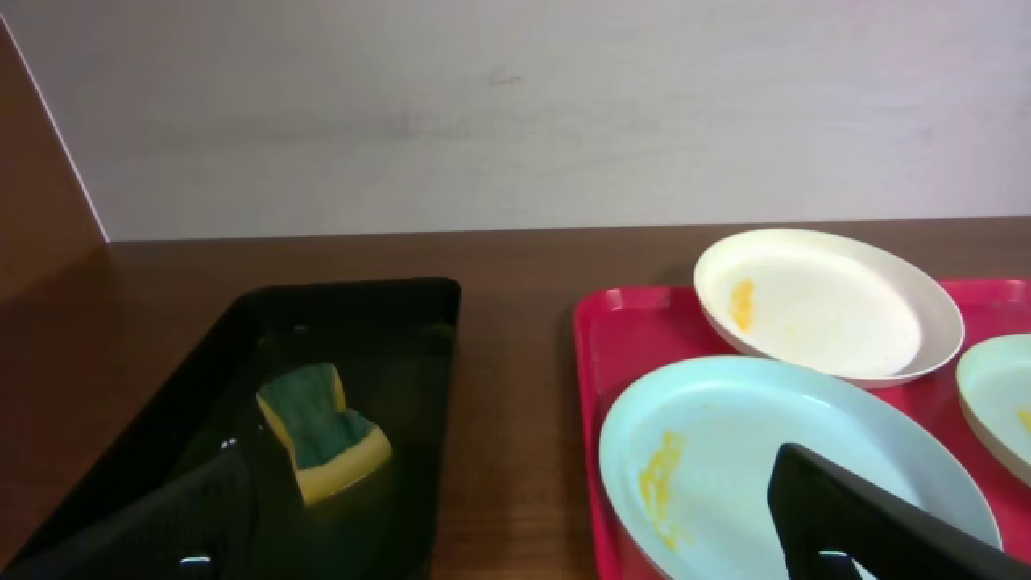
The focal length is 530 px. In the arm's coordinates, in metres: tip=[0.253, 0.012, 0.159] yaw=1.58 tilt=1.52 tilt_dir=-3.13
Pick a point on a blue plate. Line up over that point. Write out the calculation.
Blue plate: pixel (725, 459)
Spot straight below the gripper: below the picture
Error right in the picture ≈ 0.117 m
Error up in the picture ≈ 0.154 m
Picture right, in the arm's axes = (cos(yaw), sin(yaw)) = (cos(1.58), sin(1.58)) = (-0.009, 1.000)
Picture up, in the arm's axes = (-sin(yaw), cos(yaw)) = (-1.000, -0.009)
Move = error right × picture right + error up × picture up = 0.117 × (-0.009, 1.000) + 0.154 × (-1.000, -0.009) = (-0.155, 0.116) m
Target = tip + move = (0.253, 0.012) + (-0.155, 0.116) = (0.098, 0.128) m
Length of the move = √((-0.155)² + 0.116²) = 0.194 m
Already lined up (within 0.02 m)? 0.194 ≥ 0.02, so no
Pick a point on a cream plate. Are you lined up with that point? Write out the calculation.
Cream plate: pixel (825, 303)
Spot straight below the gripper: below the picture
Error right in the picture ≈ 0.249 m
Error up in the picture ≈ 0.303 m
Picture right, in the arm's axes = (cos(yaw), sin(yaw)) = (cos(1.58), sin(1.58)) = (-0.009, 1.000)
Picture up, in the arm's axes = (-sin(yaw), cos(yaw)) = (-1.000, -0.009)
Move = error right × picture right + error up × picture up = 0.249 × (-0.009, 1.000) + 0.303 × (-1.000, -0.009) = (-0.305, 0.246) m
Target = tip + move = (0.253, 0.012) + (-0.305, 0.246) = (-0.052, 0.258) m
Length of the move = √((-0.305)² + 0.246²) = 0.392 m
Lined up (within 0.02 m)? 0.392 ≥ 0.02, so no
